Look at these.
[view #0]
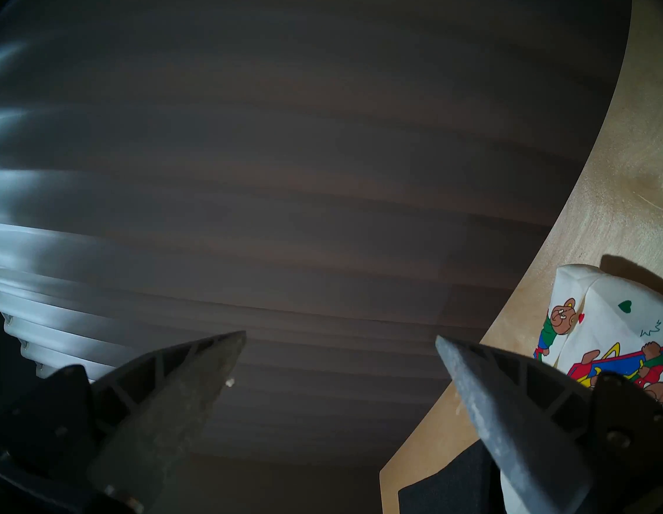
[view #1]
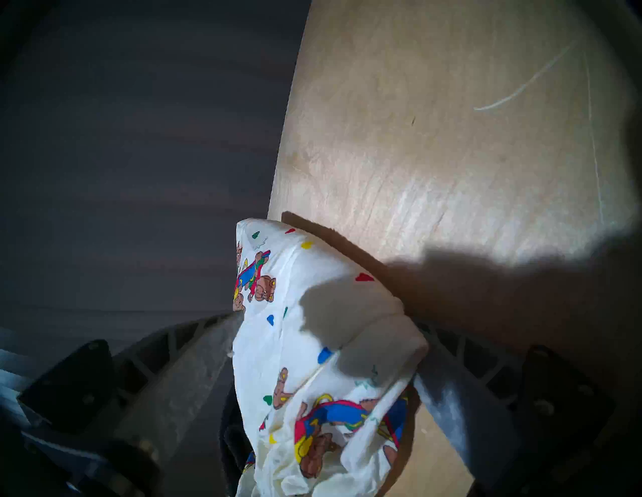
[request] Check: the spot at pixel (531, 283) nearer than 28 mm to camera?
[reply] nope
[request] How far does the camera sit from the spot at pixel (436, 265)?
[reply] 100 mm
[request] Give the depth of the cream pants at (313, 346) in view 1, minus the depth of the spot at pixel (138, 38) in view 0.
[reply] -445 mm
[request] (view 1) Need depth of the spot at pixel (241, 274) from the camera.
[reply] 214 mm
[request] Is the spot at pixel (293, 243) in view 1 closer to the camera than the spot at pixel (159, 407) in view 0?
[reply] nope
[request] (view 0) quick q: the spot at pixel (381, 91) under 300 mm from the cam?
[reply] nope
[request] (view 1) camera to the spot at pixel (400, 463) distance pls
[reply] 109 mm
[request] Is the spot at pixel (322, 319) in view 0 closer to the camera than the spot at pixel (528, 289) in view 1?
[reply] nope
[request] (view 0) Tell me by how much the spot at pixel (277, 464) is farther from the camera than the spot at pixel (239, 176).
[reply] 1253 mm
